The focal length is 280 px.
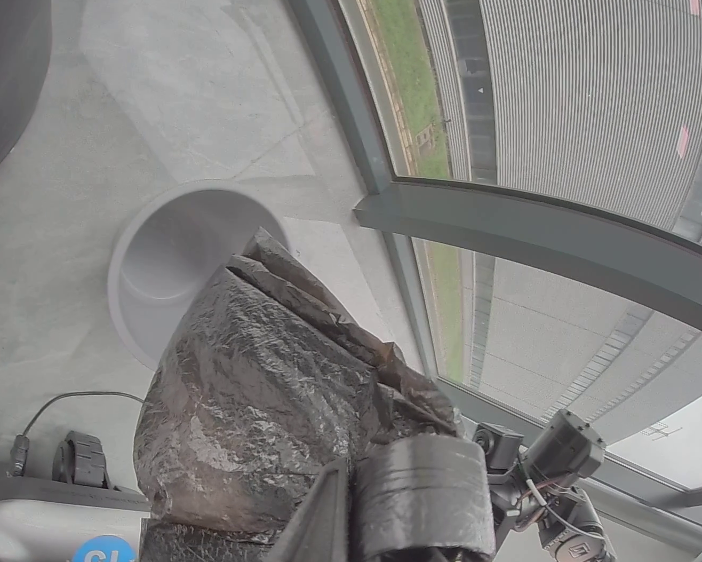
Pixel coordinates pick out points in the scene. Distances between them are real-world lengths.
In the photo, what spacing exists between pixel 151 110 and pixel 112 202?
0.159 meters

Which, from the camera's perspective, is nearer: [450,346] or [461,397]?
[450,346]

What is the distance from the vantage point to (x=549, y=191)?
0.532 meters

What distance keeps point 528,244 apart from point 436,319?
0.797 metres

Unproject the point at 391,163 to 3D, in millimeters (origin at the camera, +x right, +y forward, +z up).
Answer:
(116, 771, 340)

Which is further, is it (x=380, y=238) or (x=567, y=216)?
(x=380, y=238)

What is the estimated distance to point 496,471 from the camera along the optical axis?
0.562 ft

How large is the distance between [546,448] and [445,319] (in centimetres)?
106.0

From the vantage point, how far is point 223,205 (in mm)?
330

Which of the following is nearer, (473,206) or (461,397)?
(473,206)

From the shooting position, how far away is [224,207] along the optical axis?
0.336 meters

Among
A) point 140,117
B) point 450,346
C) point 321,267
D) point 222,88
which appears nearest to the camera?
point 140,117

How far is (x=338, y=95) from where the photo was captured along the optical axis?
59.7 centimetres

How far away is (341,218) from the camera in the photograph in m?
0.755

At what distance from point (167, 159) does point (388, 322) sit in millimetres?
949

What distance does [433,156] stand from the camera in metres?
0.676

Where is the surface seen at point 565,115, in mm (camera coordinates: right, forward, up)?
(390, 396, 319)

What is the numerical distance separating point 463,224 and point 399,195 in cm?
22.2

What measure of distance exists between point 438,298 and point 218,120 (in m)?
0.985

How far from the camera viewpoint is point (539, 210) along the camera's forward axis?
1.783ft

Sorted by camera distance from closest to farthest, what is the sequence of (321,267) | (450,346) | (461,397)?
1. (321,267)
2. (450,346)
3. (461,397)

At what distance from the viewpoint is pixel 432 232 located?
66.7 cm

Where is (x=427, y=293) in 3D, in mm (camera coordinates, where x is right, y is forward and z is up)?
(327, 1168, -51)
